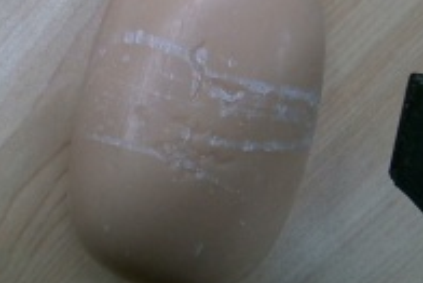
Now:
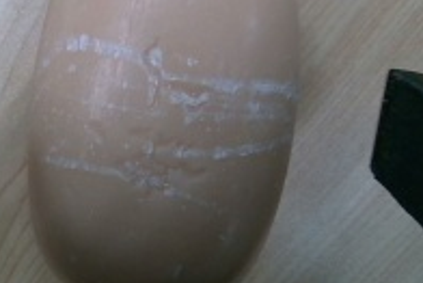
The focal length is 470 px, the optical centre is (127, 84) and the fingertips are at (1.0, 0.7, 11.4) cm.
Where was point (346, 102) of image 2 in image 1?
[359, 123]
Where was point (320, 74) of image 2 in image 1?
[338, 94]
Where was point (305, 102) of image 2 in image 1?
[323, 117]
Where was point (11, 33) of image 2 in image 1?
[66, 28]
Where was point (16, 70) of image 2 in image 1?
[66, 60]
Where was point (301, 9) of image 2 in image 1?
[327, 34]
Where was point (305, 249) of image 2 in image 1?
[310, 255]
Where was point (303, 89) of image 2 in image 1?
[323, 105]
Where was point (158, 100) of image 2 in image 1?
[199, 93]
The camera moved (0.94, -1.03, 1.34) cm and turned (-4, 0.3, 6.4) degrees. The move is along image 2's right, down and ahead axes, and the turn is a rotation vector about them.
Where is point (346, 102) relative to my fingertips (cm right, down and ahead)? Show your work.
Same point in image 1: (359, 123)
Lens distortion: small
Corrected for the turn = (359, 123) rotated by (4, -0.3, -6.4) degrees = (357, 64)
Parallax in y = 64 − 102 = -38 px
Pixels from centre = 64 − 84 = -20 px
Depth = (focal length × move down − pixels from centre × move ahead) ÷ parallax = (470 × (-1.03) − (-20) × 1.34) ÷ (-38) = (-484.1 − (-26.8)) ÷ (-38) = -457.3 ÷ (-38) = 12.0 cm
Right of the camera = (x − centre x) × depth ÷ focal length = (346 − 127) × 12.0 ÷ 470 = 5.6 cm
Down from the camera = (y − centre y) × depth ÷ focal length = (102 − 84) × 12.0 ÷ 470 = 0.5 cm
From the fingertips = (right, down, depth) − fingertips = (5.6, 0.5, 12.0) − (1.0, 0.7, 11.4) = (4.6, -0.2, 0.6) cm
Between the fingers? maybe
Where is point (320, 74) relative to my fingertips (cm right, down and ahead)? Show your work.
Same point in image 1: (338, 94)
Lens distortion: small
Corrected for the turn = (338, 94) rotated by (4, -0.3, -6.4) degrees = (334, 38)
Parallax in y = 38 − 74 = -36 px
Pixels from centre = 38 − 84 = -46 px
Depth = (focal length × move down − pixels from centre × move ahead) ÷ parallax = (470 × (-1.03) − (-46) × 1.34) ÷ (-36) = (-484.1 − (-61.64)) ÷ (-36) = -422.46 ÷ (-36) = 11.7 cm
Right of the camera = (x − centre x) × depth ÷ focal length = (320 − 127) × 11.7 ÷ 470 = 4.8 cm
Down from the camera = (y − centre y) × depth ÷ focal length = (74 − 84) × 11.7 ÷ 470 = -0.2 cm
From the fingertips = (right, down, depth) − fingertips = (4.8, -0.2, 11.7) − (1.0, 0.7, 11.4) = (3.8, -0.9, 0.3) cm
Between the fingers? maybe
